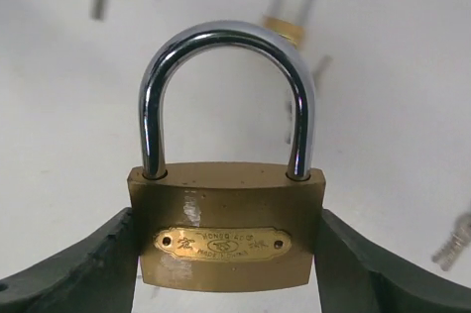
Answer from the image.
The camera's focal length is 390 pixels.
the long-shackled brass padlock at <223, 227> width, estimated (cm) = 5.4
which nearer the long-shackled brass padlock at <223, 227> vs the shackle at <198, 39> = shackle
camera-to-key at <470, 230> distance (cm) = 27.5
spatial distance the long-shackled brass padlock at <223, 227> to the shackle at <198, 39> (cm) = 6.1
